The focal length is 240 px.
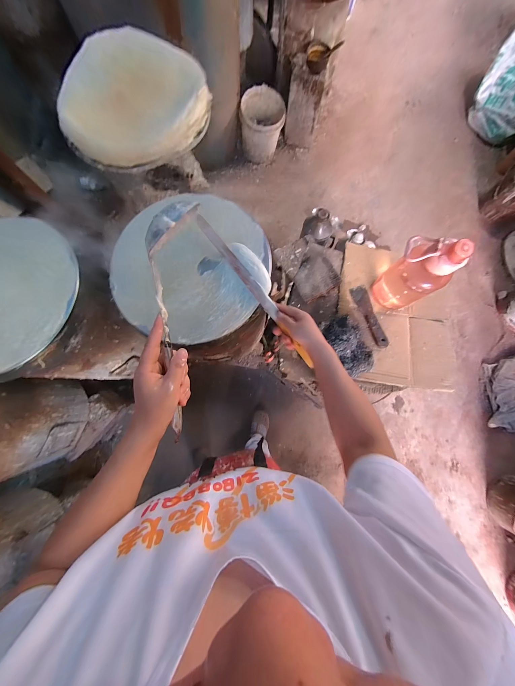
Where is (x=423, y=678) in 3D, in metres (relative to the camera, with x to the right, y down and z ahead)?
(0.095, 0.193, 0.136)

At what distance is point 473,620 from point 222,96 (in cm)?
194.7

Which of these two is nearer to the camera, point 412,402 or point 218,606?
point 218,606

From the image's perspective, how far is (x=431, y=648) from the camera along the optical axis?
0.472ft

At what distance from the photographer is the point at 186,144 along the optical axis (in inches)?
24.58

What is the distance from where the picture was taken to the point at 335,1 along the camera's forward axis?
4.148ft

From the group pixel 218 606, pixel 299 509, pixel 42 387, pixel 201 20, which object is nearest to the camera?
pixel 218 606

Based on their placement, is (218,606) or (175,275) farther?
(175,275)

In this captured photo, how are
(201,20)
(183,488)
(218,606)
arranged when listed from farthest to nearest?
(201,20)
(183,488)
(218,606)

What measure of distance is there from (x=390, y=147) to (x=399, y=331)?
1800 millimetres

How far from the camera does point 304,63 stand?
136.9 cm

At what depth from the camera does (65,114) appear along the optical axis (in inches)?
22.76

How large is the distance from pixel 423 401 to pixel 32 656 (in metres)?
1.647

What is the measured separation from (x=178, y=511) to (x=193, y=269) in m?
0.458

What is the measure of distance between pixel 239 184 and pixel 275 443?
1.666m

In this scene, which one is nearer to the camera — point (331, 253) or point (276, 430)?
point (331, 253)

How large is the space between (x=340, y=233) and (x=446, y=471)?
1.494 meters

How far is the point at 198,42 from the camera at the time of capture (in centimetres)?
107.0

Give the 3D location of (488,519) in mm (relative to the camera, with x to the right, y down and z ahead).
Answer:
(1209, 922, 1241)

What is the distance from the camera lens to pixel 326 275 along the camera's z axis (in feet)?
2.171

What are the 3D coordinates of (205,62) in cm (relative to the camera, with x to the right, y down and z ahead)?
(-25.2, -135.2, 114.2)

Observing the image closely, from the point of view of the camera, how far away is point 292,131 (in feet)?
5.276

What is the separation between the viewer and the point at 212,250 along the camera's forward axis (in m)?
0.550
